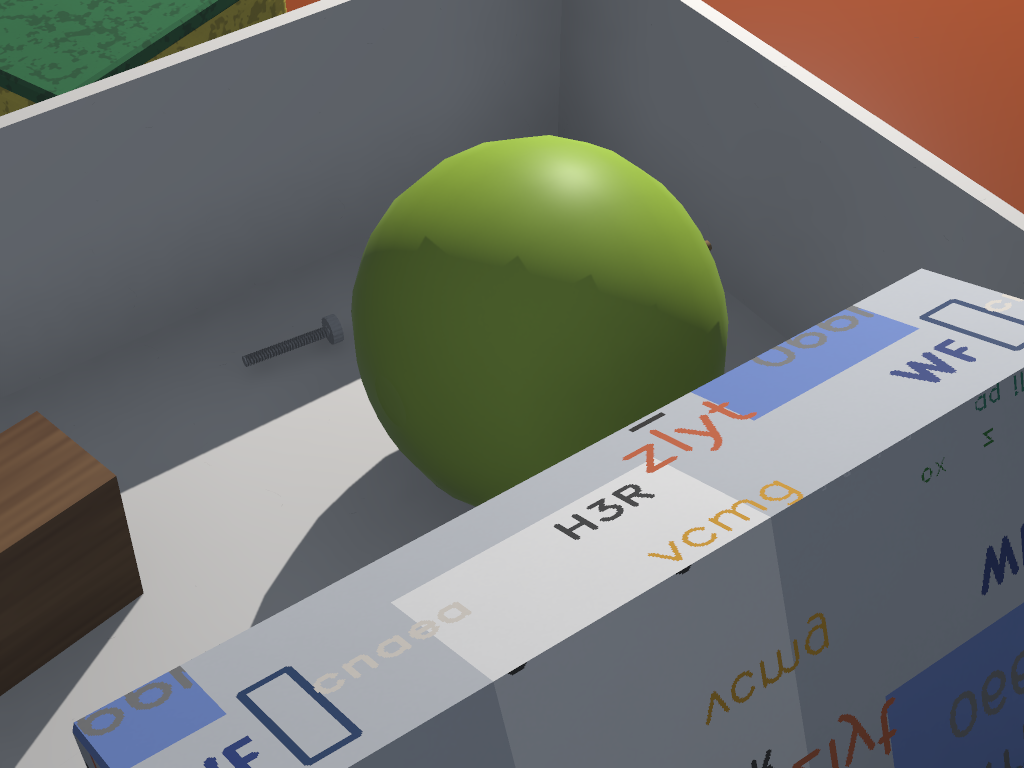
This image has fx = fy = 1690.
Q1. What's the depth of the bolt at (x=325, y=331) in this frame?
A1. The camera is 416 mm from the bolt at (x=325, y=331).

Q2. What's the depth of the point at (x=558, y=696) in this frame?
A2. The camera is 241 mm from the point at (x=558, y=696).

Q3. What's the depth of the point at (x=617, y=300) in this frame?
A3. The camera is 325 mm from the point at (x=617, y=300).

